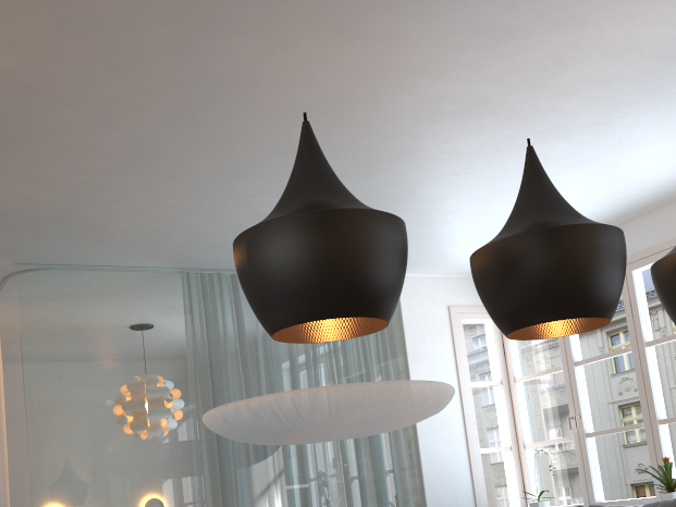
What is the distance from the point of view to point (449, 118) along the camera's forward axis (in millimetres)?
4694

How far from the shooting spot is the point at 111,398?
6107mm

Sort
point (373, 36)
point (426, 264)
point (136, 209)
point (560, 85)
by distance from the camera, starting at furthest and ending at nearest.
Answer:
point (426, 264)
point (136, 209)
point (560, 85)
point (373, 36)

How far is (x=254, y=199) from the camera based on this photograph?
17.9 ft

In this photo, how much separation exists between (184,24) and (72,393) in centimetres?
316

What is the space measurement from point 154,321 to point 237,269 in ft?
14.2

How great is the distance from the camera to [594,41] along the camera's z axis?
13.5ft

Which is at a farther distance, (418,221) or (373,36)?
(418,221)

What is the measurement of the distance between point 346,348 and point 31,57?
390 cm

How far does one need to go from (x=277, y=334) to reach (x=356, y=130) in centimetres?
252

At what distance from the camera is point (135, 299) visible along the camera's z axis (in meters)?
6.39

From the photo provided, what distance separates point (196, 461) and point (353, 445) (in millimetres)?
1214

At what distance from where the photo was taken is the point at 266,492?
6.43 meters

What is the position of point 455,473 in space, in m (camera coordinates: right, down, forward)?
(0.90, 1.68, 7.22)

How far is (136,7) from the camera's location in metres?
3.42

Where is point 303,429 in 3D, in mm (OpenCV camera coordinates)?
(-185, 935, 5059)

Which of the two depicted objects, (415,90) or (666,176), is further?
(666,176)

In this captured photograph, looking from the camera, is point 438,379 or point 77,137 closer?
point 77,137

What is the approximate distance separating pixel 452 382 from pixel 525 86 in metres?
3.47

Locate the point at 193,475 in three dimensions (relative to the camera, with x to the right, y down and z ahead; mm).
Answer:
(-955, 1463, 6212)

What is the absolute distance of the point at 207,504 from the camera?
6203mm

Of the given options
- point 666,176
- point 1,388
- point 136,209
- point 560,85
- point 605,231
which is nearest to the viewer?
point 605,231

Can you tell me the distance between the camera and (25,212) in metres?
5.22
